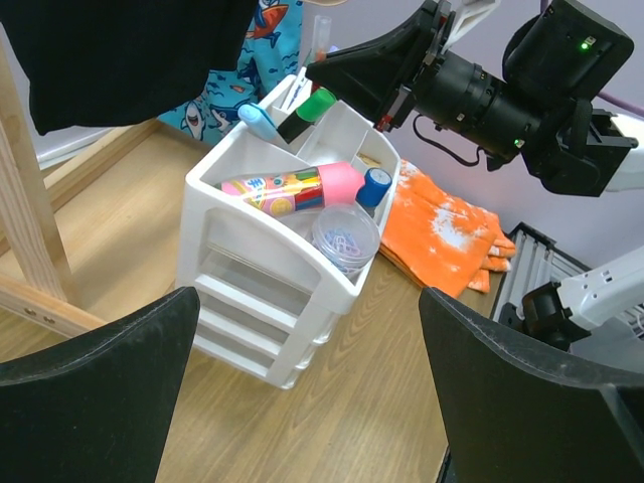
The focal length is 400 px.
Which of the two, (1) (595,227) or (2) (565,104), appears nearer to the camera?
(2) (565,104)

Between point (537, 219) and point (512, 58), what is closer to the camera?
point (512, 58)

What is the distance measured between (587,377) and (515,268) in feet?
2.679

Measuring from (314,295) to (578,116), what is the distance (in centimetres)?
26.2

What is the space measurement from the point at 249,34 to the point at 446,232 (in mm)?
478

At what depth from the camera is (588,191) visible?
1.174ft

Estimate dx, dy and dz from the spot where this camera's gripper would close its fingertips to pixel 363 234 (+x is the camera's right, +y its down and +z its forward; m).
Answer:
(0.040, -0.029, 0.192)

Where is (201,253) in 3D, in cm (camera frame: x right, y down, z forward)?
(-11.2, 0.6, 35.8)

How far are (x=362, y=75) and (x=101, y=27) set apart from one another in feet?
0.727

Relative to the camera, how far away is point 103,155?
59.3cm

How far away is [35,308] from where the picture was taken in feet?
1.373

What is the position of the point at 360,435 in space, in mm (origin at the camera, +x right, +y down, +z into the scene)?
(45, 237, 491)

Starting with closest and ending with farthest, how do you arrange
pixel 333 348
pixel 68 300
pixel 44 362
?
1. pixel 44 362
2. pixel 68 300
3. pixel 333 348

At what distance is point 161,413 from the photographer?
11.7 cm

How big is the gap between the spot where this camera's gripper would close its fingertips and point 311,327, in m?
0.241

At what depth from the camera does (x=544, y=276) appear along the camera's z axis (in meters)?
0.819

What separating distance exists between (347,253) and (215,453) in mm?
280

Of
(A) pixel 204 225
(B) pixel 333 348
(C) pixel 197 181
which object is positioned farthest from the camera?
(B) pixel 333 348

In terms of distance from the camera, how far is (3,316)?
44.3 centimetres

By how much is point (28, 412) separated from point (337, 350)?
50.8 cm

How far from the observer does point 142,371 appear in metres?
0.105

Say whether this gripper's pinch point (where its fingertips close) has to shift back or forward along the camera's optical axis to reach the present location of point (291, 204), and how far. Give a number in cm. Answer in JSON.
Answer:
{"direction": "forward", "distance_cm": 19.2}

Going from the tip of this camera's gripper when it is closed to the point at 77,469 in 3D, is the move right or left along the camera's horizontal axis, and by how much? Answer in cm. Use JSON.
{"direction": "left", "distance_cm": 4.4}

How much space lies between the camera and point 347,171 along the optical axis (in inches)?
13.60

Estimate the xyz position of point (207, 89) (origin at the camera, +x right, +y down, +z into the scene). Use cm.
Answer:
(-17.6, -23.6, 58.8)

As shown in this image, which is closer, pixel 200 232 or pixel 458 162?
pixel 200 232

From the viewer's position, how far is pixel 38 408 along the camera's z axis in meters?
0.068
